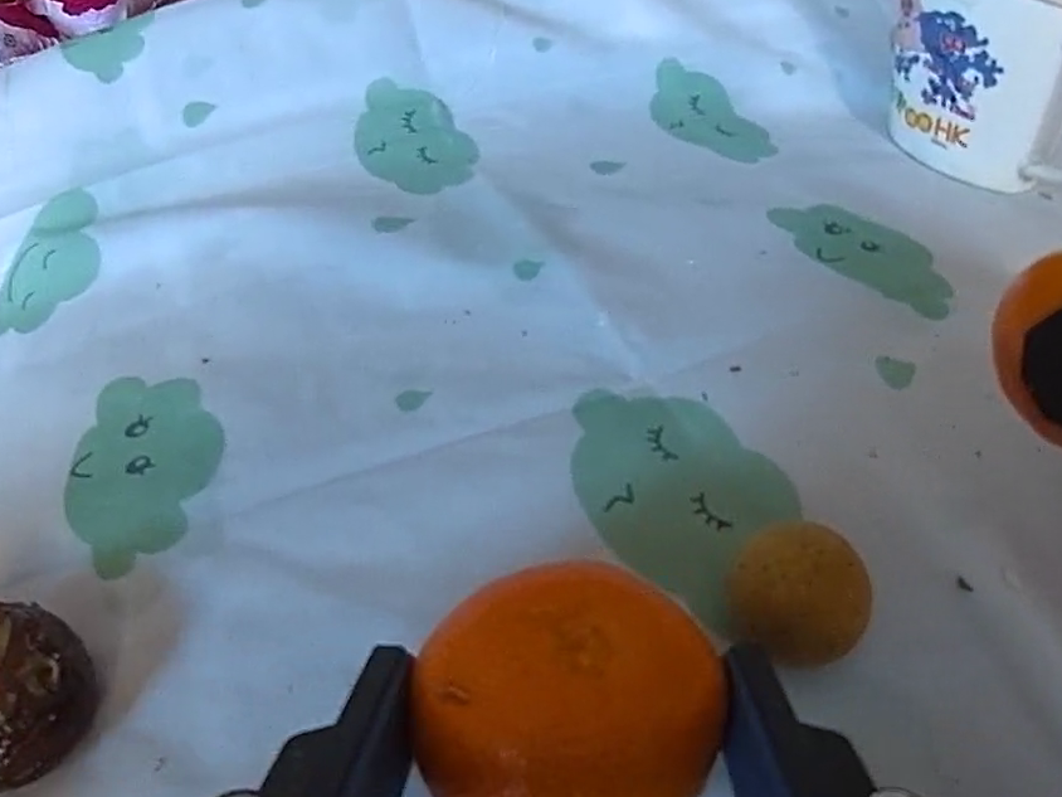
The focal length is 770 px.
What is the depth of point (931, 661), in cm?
13.5
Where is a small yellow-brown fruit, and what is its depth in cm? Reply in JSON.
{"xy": [800, 594], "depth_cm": 12.5}
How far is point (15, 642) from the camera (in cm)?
11.4
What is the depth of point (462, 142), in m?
0.28
